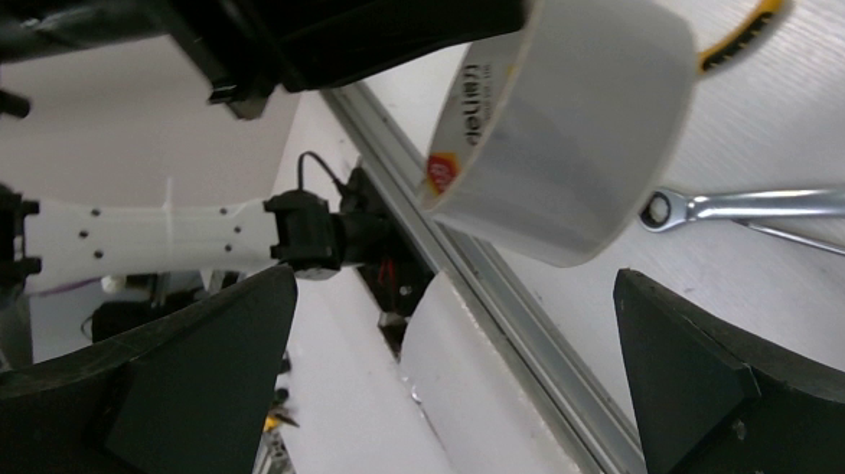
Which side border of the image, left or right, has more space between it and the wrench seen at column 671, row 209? Left
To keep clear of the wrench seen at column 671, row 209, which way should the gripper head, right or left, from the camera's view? Left
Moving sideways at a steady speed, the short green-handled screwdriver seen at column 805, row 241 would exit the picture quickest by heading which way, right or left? Right
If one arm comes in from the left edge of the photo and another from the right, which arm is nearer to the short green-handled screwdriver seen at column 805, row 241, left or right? Right
